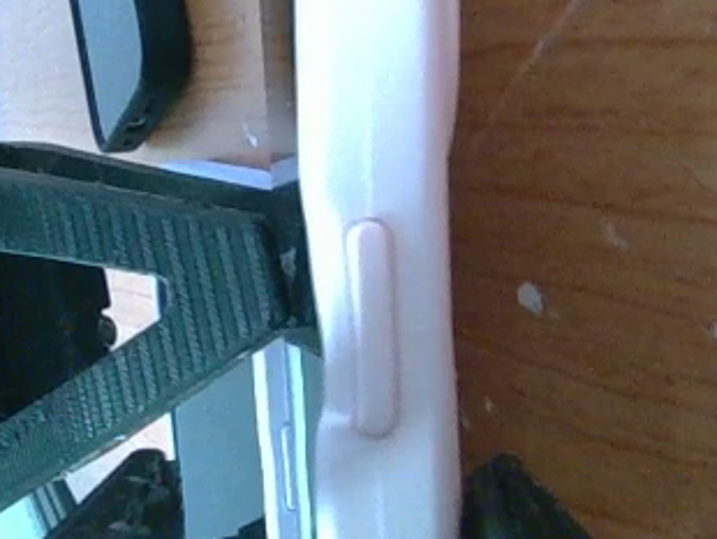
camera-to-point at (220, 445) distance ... 22 cm
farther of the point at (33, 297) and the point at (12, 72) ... the point at (12, 72)
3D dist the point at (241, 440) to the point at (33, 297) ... 7 cm
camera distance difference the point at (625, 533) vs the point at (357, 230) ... 4 cm
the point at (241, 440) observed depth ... 21 cm
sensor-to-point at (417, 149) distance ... 7 cm
